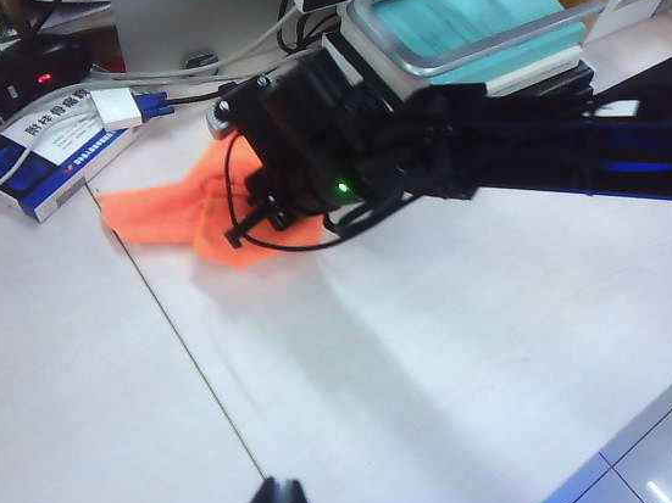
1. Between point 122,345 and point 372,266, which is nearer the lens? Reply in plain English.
Point 122,345 is closer.
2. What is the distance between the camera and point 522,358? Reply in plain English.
Roughly 53.5 centimetres.
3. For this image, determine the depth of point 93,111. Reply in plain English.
Maybe 59.9 centimetres.
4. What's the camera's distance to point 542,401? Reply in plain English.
It's roughly 51.3 centimetres from the lens.
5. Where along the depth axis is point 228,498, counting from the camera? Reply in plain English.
Close to 43.2 centimetres.
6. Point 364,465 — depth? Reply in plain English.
Depth: 45.9 centimetres.
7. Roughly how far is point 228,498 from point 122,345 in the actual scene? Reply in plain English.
16.4 centimetres or so.
